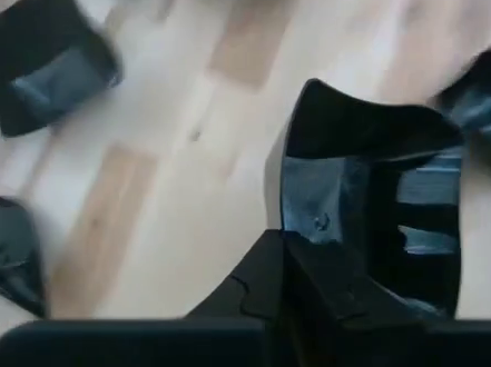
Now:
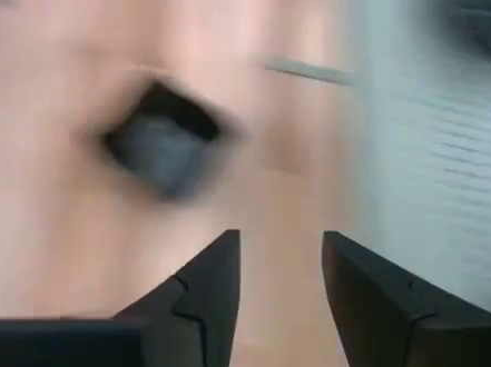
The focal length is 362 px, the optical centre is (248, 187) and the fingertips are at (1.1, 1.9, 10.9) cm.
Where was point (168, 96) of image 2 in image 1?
out of view
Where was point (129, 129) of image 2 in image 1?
[458, 96]
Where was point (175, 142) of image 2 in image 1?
out of view
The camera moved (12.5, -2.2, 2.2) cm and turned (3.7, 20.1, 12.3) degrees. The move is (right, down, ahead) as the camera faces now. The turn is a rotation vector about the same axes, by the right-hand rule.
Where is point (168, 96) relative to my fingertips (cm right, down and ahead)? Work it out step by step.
Match in image 1: out of view, so can't triangulate
Estimated depth ≈ 32.0 cm
Right of the camera = (x - centre x) × depth / focal length = (168 - 248) × 32.0 / 362 = -7.1 cm
Down from the camera = (y - centre y) × depth / focal length = (96 - 187) × 32.0 / 362 = -8.0 cm
Offset = (right, down, depth) - fingertips = (-7.1, -8.0, 32.0) - (1.1, 1.9, 10.9) = (-8.2, -9.9, 21.1) cm
Would the fingertips close on that exact spot? no
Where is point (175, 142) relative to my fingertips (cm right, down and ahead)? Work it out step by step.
Match in image 1: out of view, so can't triangulate
Estimated depth ≈ 30.8 cm
Right of the camera = (x - centre x) × depth / focal length = (175 - 248) × 30.8 / 362 = -6.2 cm
Down from the camera = (y - centre y) × depth / focal length = (142 - 187) × 30.8 / 362 = -3.8 cm
Offset = (right, down, depth) - fingertips = (-6.2, -3.8, 30.8) - (1.1, 1.9, 10.9) = (-7.3, -5.7, 19.9) cm
Would the fingertips close on that exact spot? no
